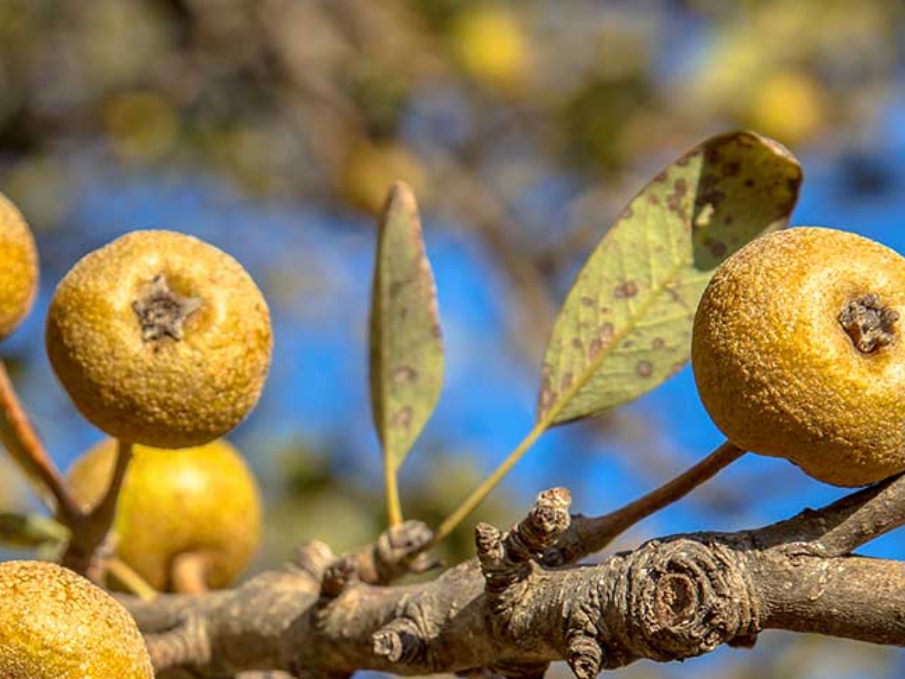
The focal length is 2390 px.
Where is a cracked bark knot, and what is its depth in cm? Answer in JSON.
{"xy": [682, 601], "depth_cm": 21.7}
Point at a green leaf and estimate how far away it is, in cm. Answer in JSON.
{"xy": [402, 333], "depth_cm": 28.0}
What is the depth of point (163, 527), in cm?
30.0
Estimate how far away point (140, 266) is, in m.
0.25
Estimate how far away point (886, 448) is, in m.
0.22
